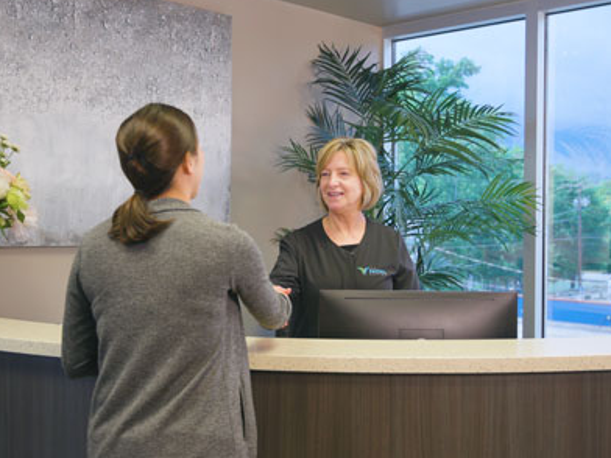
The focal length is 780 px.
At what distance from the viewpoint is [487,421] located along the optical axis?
1.78 metres

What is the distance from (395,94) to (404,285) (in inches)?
75.0

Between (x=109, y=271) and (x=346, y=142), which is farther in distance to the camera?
(x=346, y=142)

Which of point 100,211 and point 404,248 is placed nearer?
point 404,248

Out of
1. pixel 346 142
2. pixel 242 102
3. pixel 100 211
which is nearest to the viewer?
pixel 346 142

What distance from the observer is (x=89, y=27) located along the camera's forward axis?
11.3 ft

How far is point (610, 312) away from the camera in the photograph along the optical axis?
432 cm

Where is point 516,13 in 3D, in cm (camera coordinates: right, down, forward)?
(122, -125, 459)

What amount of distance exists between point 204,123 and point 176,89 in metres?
0.24

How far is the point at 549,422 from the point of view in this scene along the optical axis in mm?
1815

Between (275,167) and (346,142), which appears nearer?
(346,142)

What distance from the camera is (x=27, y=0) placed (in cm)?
321

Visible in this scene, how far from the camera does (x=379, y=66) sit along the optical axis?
5162 mm

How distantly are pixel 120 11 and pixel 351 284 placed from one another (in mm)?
1782

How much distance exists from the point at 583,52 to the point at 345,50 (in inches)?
54.2

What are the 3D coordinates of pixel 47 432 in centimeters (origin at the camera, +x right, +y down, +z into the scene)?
(-67, 53, 197)

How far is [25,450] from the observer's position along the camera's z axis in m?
2.03

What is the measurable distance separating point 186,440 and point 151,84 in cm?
256

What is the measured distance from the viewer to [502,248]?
4679mm

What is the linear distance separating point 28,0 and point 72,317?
213 centimetres

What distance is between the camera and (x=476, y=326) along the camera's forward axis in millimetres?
2086

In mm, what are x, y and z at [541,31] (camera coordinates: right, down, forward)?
(1337, -1121, 4525)

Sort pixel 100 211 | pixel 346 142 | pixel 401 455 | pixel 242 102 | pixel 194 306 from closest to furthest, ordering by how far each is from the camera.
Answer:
pixel 194 306
pixel 401 455
pixel 346 142
pixel 100 211
pixel 242 102
